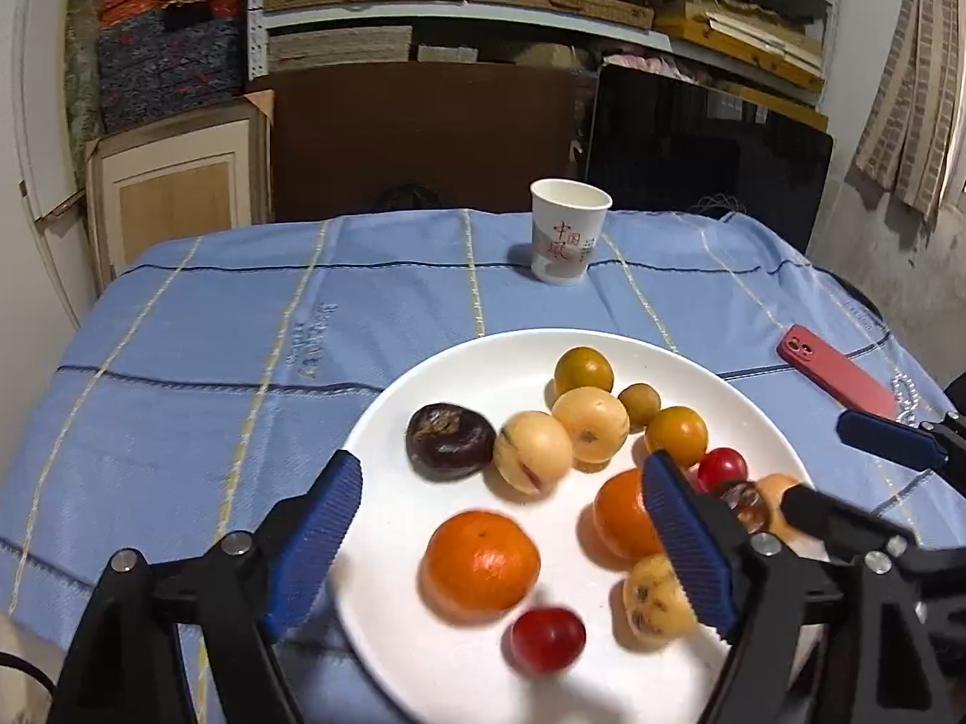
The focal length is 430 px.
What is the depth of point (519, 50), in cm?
103.2
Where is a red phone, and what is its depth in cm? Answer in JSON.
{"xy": [800, 347], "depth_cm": 34.4}
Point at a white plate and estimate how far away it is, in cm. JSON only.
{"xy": [446, 666], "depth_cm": 13.9}
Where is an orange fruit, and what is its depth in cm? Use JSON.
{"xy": [481, 565], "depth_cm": 14.7}
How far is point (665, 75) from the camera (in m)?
1.041
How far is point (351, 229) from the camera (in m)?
0.437
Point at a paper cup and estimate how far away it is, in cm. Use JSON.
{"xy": [570, 211], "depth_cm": 34.1}
